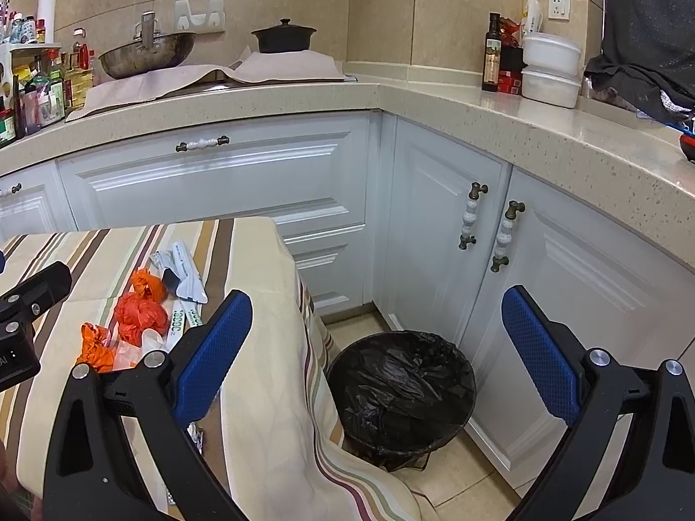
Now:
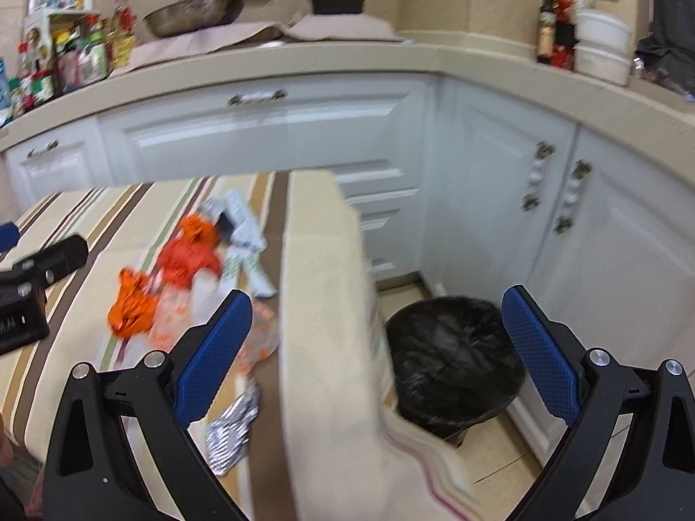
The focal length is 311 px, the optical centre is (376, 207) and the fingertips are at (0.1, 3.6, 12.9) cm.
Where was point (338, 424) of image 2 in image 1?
[268, 464]
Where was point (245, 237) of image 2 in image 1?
[188, 291]
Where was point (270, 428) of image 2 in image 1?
[218, 463]
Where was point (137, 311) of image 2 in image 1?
[98, 363]
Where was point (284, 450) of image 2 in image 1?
[227, 483]
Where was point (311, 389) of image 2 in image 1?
[245, 433]
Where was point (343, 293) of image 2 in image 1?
[274, 343]
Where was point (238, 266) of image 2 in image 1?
[183, 320]
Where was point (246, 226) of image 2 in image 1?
[189, 280]
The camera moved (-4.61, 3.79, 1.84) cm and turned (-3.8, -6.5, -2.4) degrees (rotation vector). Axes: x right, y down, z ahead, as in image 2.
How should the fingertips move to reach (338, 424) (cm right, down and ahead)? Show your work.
Same point in image 1: (268, 464)
Lens distortion: too large to triangulate
Estimated depth ≈ 18.0 cm
Right of the camera ≈ -2.7 cm
Down from the camera ≈ 15.4 cm
From the fingertips = (right, down, depth) − fingertips = (-2.7, 15.4, 18.0) − (0.1, 3.6, 12.9) = (-2.8, 11.8, 5.1) cm
Would closing now pinch that exact spot? no
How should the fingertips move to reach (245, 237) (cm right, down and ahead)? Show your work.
Same point in image 1: (188, 291)
Lens distortion: too large to triangulate
Estimated depth ≈ 33.3 cm
Right of the camera ≈ -14.9 cm
Down from the camera ≈ 3.4 cm
From the fingertips = (right, down, depth) − fingertips = (-14.9, 3.4, 33.3) − (0.1, 3.6, 12.9) = (-15.0, -0.2, 20.4) cm
Would closing now pinch that exact spot? no
